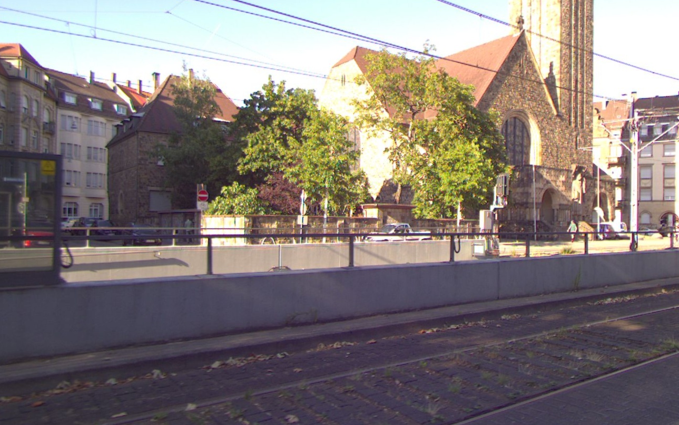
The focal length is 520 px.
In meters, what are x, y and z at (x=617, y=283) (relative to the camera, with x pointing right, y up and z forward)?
(5.52, -1.36, 10.01)

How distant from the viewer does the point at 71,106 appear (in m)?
71.9

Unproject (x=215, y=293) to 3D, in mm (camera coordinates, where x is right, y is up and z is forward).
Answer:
(-1387, -875, 5911)

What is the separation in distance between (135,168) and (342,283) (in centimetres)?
4539

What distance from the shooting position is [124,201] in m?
51.3

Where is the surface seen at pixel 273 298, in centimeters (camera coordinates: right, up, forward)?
(-80, -100, 633)

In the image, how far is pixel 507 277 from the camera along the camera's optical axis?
29.2 ft

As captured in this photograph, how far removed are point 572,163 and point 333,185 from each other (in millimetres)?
37033

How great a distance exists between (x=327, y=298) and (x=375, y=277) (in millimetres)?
802

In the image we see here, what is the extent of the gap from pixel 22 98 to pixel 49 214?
67125mm

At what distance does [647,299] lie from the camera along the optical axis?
8.78 m

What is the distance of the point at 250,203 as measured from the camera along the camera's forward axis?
1306 inches

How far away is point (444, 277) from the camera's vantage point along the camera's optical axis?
8031 millimetres

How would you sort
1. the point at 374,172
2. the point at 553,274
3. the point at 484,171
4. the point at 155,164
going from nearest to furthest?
the point at 553,274, the point at 484,171, the point at 155,164, the point at 374,172

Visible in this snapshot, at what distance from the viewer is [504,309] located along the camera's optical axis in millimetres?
7836

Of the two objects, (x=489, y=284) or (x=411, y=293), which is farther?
(x=489, y=284)

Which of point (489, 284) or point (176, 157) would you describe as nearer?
point (489, 284)

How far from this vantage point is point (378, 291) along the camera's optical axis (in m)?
7.31

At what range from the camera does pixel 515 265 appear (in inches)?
356

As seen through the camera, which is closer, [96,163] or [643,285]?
[643,285]

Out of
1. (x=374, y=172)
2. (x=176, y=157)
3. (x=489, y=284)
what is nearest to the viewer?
(x=489, y=284)

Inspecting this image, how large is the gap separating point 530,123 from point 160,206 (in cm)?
3785

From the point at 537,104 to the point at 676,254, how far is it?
45534mm
